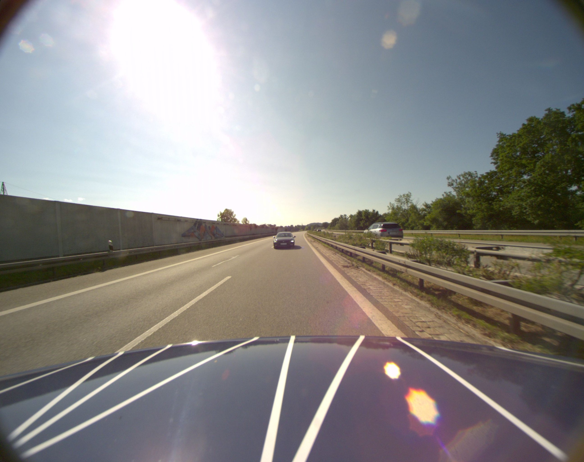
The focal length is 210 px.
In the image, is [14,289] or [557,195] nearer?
[14,289]

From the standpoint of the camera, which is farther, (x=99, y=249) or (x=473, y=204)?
(x=473, y=204)

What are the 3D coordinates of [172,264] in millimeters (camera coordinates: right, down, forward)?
(-6625, 1678, 11241)

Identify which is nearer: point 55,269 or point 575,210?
point 55,269

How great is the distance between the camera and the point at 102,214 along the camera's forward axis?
11600 millimetres

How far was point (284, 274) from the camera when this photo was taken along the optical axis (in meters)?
7.75

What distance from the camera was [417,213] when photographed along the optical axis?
63.9 meters

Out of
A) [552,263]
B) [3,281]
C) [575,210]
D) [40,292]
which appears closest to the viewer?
[552,263]

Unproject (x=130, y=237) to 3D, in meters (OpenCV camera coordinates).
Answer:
(-10.67, 0.28, 13.45)

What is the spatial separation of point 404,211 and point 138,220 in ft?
279

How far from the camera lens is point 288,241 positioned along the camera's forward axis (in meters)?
17.2

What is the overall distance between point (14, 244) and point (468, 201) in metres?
60.7

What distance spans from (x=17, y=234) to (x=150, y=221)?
7.38 m

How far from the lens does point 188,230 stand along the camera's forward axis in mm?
20682

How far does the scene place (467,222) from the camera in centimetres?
4509

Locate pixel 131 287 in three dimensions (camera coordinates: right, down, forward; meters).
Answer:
(-5.13, 1.72, 6.48)

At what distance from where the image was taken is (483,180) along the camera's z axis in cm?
4118

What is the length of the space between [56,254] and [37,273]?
3.00 m

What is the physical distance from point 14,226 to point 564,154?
51.6 m

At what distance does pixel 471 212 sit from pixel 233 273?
171ft

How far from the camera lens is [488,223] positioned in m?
38.4

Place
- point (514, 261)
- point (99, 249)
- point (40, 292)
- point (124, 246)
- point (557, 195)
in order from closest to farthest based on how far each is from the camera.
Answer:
point (514, 261) < point (40, 292) < point (99, 249) < point (124, 246) < point (557, 195)

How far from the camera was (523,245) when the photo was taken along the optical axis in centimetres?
1125
